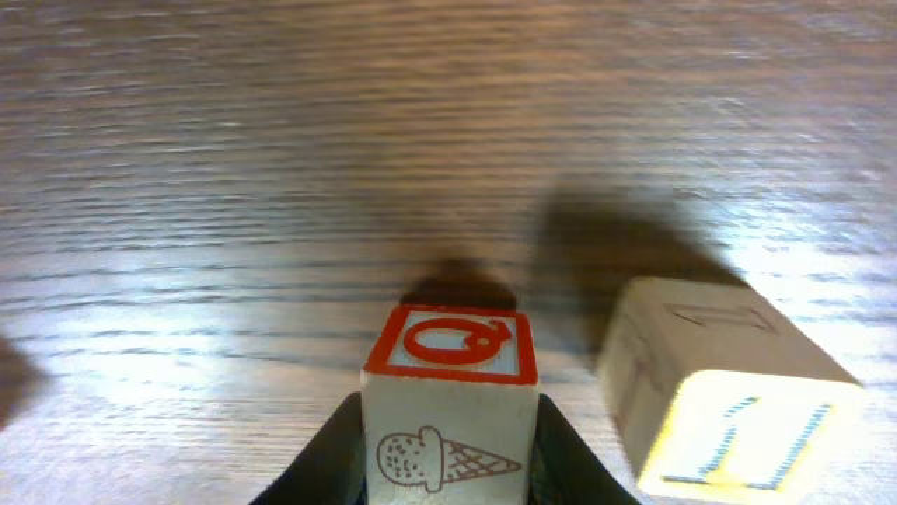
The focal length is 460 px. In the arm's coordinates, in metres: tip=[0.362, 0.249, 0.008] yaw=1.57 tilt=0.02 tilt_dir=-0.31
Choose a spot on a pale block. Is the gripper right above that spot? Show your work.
Pale block: pixel (450, 378)
Going straight down, the gripper lands at: (443, 417)
Error right in the picture ≈ 0.001 m
Error up in the picture ≈ 0.022 m
Picture right, in the arm's axes = (cos(yaw), sin(yaw)) = (cos(1.57), sin(1.57)) = (0.001, 1.000)
Picture up, in the arm's axes = (-sin(yaw), cos(yaw)) = (-1.000, 0.001)
Move = error right × picture right + error up × picture up = 0.001 × (0.001, 1.000) + 0.022 × (-1.000, 0.001) = (-0.022, 0.001) m
New position = tip + move = (0.362, 0.249) + (-0.022, 0.001) = (0.340, 0.250) m
Distance to move = √((-0.022)² + 0.001²) = 0.022 m
Lined up (within 0.02 m)? 0.022 ≥ 0.02, so no
